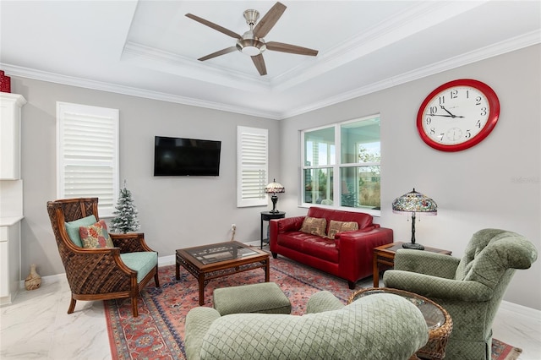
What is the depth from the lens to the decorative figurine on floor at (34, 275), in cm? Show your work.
Edge pixels: (32, 264), (32, 290)
Real size across the view ≈ 32.1 cm
Size in pixels = 290 - 264 = 26 px
Focal length ≈ 270 px
Distance from the camera = focal length · real size / size in pixels = 270 · 32.1 / 26 = 333.3 cm
